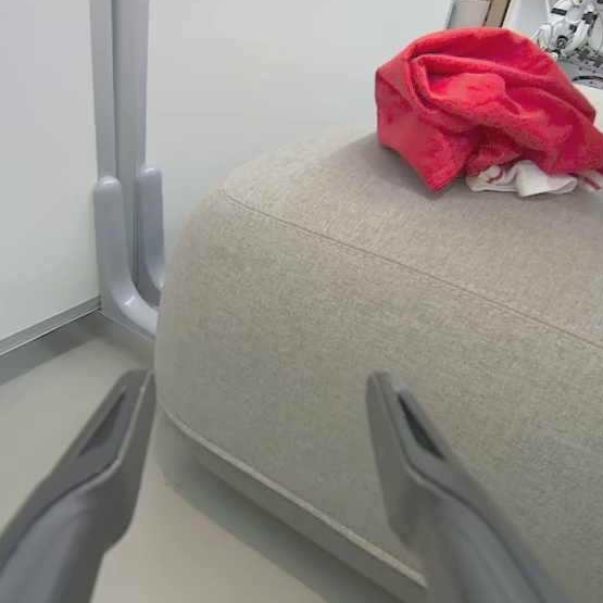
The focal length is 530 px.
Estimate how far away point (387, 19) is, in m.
0.93
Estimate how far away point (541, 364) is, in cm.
28.9
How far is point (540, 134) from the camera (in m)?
0.33
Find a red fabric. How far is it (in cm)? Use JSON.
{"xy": [482, 107], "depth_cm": 31.8}
